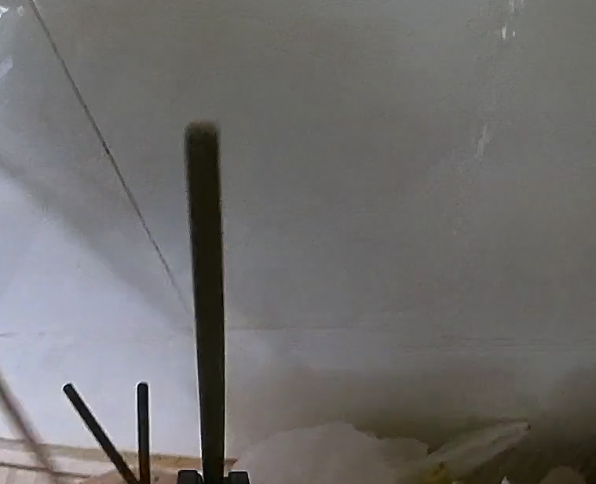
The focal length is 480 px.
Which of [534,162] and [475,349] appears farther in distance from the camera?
[475,349]

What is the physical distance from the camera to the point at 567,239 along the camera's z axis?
180 millimetres

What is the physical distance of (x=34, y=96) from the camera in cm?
15.9

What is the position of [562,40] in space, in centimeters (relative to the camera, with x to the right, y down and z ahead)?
(8.6, -6.9, 13.0)

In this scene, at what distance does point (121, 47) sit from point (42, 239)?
10.8cm

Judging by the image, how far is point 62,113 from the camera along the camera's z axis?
16.4 centimetres

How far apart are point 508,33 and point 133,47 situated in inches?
4.67

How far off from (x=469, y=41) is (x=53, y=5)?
13.1cm

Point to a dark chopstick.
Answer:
(206, 299)

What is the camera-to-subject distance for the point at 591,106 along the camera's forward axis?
14.2cm

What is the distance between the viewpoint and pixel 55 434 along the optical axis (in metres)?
0.357

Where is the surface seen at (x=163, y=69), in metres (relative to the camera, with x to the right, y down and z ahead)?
(-0.042, -0.060, 0.153)

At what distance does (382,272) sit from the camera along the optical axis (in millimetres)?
205

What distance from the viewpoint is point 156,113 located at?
164 millimetres

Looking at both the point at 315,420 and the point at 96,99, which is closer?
the point at 96,99

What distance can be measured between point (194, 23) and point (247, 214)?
7.9 cm

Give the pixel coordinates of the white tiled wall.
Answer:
(371, 63)

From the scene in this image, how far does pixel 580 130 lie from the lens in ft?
0.489

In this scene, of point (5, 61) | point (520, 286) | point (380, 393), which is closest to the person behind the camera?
point (5, 61)
